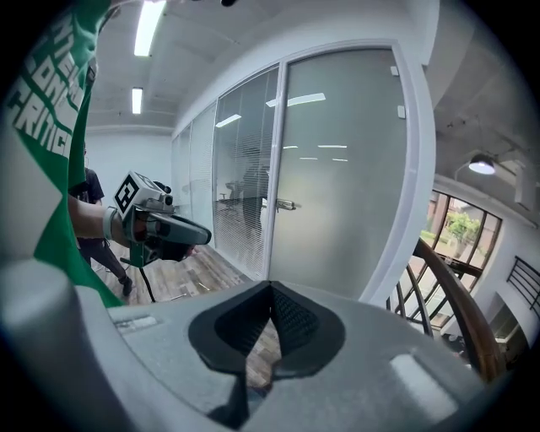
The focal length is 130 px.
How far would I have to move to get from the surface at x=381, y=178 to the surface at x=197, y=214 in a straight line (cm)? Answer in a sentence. The distance separating the surface at x=381, y=178 and the surface at x=197, y=214 is roughly 277.7 cm.
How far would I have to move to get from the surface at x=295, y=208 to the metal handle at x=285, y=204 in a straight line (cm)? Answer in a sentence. The distance separating the surface at x=295, y=208 and the metal handle at x=285, y=204 is roughly 9.8 cm.
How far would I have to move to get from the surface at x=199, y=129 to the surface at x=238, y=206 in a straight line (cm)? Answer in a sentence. The distance separating the surface at x=199, y=129 and the surface at x=238, y=206 is roughly 171.0 cm.
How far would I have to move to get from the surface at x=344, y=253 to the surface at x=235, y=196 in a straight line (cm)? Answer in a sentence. The distance separating the surface at x=344, y=253 and the surface at x=235, y=196 is roughly 121.8 cm.
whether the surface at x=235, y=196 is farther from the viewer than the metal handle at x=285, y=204 yes
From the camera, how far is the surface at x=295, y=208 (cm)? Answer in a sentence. The surface at x=295, y=208 lies at roughly 101.6 cm from the camera.
